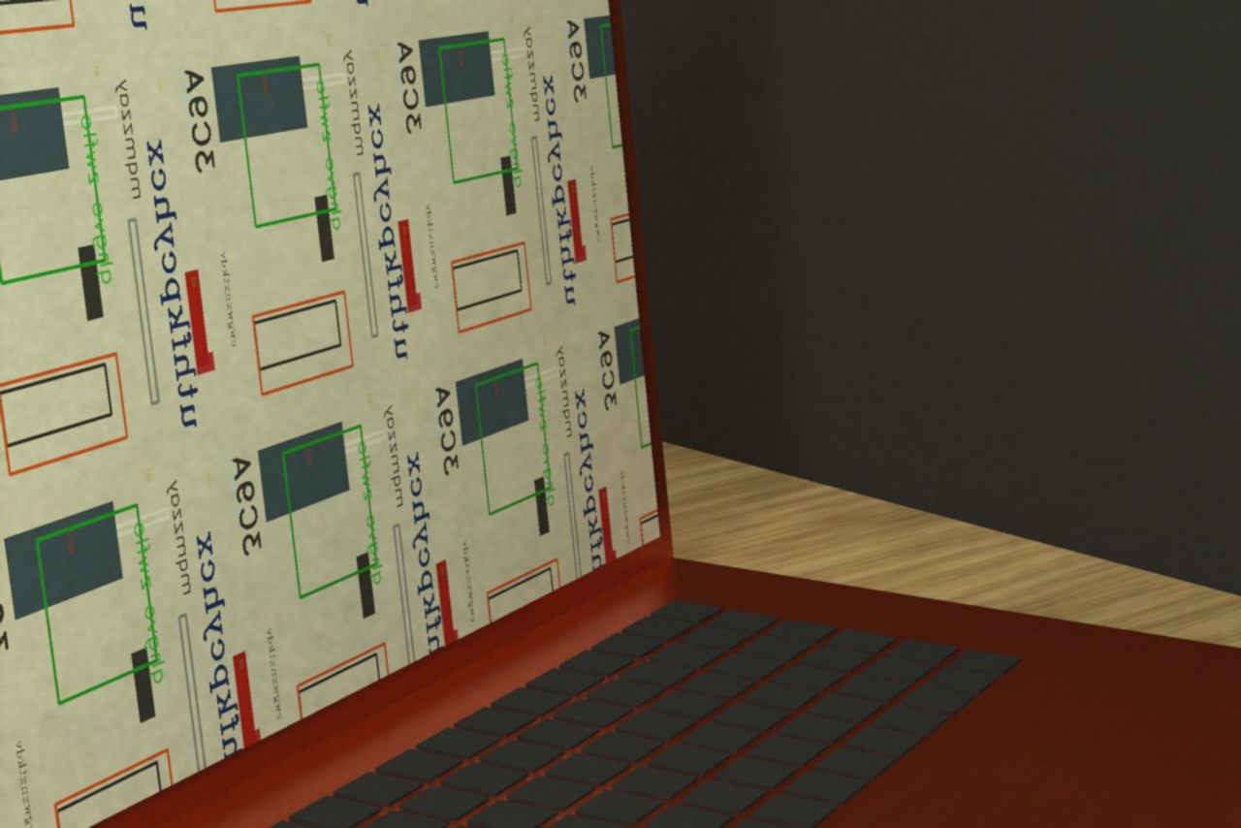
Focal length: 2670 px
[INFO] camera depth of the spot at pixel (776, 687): 29.0 inches.
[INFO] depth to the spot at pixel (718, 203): 40.6 inches.
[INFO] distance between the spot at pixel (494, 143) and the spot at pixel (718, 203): 10.7 inches.
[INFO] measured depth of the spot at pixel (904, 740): 27.4 inches.
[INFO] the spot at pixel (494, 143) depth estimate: 30.3 inches.
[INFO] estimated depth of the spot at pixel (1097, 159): 35.2 inches.
